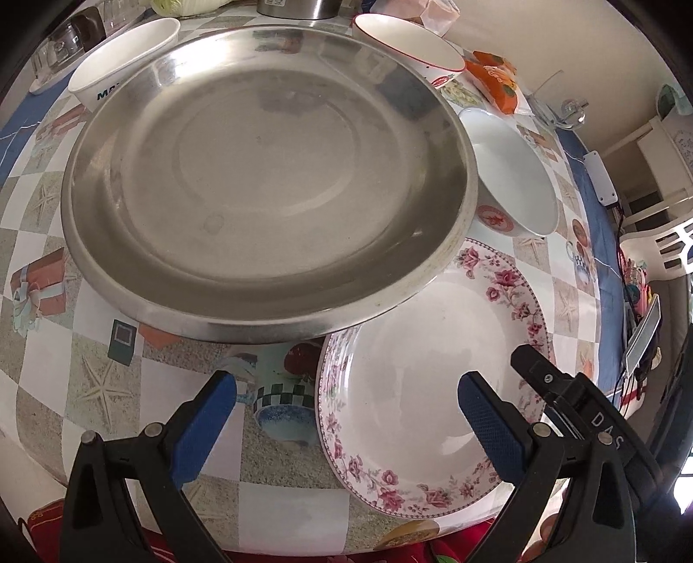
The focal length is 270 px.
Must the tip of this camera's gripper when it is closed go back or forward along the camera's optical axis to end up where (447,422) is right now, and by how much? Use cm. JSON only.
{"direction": "forward", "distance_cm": 2.3}

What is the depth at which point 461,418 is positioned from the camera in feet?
0.514

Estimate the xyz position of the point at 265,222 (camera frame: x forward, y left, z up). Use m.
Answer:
(0.123, 0.039, 0.037)

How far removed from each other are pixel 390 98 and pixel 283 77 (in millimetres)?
80

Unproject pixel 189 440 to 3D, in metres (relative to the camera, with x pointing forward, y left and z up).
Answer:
(0.064, 0.049, -0.044)

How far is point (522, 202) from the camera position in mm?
184

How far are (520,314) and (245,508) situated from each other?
230 millimetres

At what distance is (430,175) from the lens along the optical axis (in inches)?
5.53

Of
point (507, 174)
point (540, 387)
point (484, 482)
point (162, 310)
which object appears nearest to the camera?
point (162, 310)

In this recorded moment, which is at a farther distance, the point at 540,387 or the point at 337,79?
the point at 337,79

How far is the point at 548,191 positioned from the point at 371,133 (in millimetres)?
160

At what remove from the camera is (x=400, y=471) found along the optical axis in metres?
0.137

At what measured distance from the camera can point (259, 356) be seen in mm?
136

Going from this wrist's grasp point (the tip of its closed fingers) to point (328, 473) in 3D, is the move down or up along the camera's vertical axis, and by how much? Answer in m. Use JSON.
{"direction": "down", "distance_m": 0.070}

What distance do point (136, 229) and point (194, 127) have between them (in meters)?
0.073

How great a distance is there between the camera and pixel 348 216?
0.135 meters

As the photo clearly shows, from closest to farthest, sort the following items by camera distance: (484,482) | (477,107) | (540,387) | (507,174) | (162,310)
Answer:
1. (162,310)
2. (540,387)
3. (484,482)
4. (507,174)
5. (477,107)

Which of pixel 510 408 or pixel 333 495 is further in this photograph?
pixel 333 495

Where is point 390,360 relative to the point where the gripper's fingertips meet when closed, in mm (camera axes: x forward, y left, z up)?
(19, -26, -2)

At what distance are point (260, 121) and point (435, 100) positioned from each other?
0.374ft

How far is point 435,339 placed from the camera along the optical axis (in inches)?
6.30

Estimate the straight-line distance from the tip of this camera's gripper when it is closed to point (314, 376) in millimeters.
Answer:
23

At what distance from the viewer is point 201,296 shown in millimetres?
92

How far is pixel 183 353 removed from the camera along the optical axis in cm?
12.5

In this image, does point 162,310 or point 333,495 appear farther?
point 333,495

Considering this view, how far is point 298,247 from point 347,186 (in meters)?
0.046

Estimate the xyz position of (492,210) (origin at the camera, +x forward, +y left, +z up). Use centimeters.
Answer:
(14.2, -9.2, 5.4)
